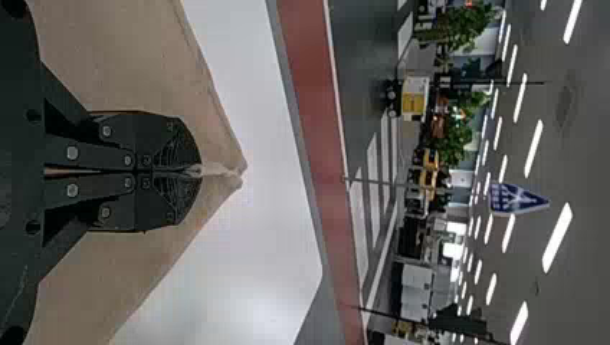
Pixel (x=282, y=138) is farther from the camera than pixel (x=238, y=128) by 135 mm.
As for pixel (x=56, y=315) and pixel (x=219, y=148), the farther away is pixel (x=219, y=148).
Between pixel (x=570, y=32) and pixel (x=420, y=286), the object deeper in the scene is pixel (x=420, y=286).
